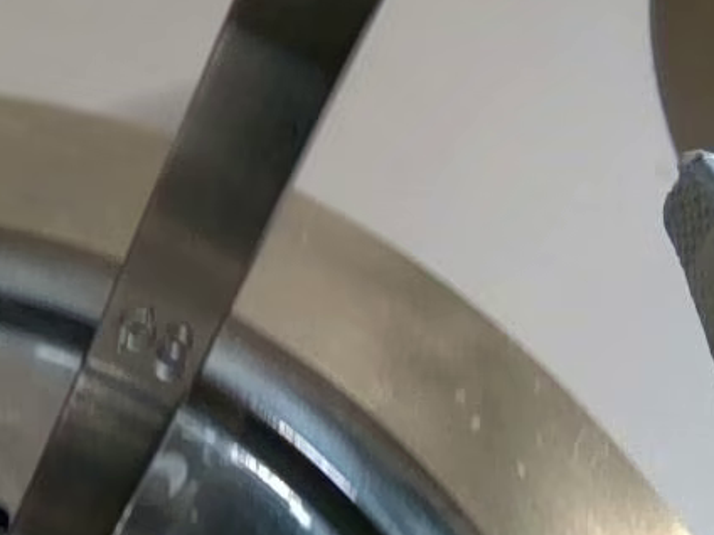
Operator: Camera-to-point (224,490) range? No need to be exact. Use a full sentence.
Robot: Seen from the camera, point (224,490) lies at a depth of 0.18 metres.
Operator: Camera-to-point (270,285) range? No need to be exact. Use a full sentence.
Robot: Seen from the camera, point (270,285) lies at a depth of 0.20 metres.
Operator: Camera-to-point (314,529) range? No need to be exact. Use a full sentence.
Robot: Seen from the camera, point (314,529) lies at a depth of 0.18 metres.
Operator: Camera-to-point (280,456) range? No need to be exact. Use a full sentence.
Robot: Seen from the camera, point (280,456) lies at a depth of 0.18 metres.
Operator: In the actual world, point (270,285) is how far from point (280,456)? No need to be exact. Use a full sentence.
Robot: A straight line from point (270,285) to point (280,456) would be 0.03 metres long.
